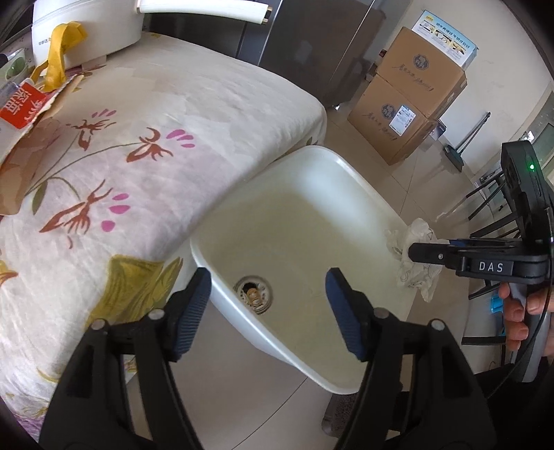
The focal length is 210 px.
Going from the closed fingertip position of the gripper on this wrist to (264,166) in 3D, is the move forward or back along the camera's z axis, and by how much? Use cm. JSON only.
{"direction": "forward", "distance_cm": 3.4}

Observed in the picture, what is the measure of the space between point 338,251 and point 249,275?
0.521 ft

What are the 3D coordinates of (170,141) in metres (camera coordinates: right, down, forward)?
(-0.068, -0.054, 0.131)

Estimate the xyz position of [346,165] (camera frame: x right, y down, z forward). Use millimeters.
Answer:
(103, -69, 261)

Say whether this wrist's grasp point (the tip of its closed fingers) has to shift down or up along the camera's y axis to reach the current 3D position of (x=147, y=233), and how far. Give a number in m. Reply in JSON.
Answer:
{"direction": "up", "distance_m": 0.027}

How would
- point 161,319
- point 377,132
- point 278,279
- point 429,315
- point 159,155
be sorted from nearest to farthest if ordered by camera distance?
point 161,319 → point 159,155 → point 278,279 → point 429,315 → point 377,132

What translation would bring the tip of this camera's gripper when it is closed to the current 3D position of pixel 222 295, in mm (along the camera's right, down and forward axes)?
(-33, 21, 13)

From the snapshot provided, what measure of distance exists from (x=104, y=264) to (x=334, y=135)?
34.45 inches

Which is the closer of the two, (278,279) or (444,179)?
(278,279)

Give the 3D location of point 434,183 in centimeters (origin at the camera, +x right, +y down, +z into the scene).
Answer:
(103.1, -21.2, 100.6)

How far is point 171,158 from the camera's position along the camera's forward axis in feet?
0.406

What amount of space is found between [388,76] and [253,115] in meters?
0.886

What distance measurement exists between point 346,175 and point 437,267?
0.538 ft

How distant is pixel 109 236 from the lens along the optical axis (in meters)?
0.086

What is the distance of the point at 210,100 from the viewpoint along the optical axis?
17.0 cm

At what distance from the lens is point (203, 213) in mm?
118

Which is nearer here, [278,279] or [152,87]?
[152,87]

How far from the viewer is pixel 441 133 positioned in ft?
4.853

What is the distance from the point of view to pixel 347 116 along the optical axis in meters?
0.955

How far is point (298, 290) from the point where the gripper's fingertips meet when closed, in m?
0.268

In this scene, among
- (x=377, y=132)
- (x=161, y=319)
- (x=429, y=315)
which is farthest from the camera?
(x=377, y=132)

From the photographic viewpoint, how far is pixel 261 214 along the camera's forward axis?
1.066 feet

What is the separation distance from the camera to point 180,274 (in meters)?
0.182

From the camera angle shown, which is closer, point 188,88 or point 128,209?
point 128,209

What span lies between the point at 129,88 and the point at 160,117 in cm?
7.9

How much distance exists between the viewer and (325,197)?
0.304 metres

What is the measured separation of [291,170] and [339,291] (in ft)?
0.608
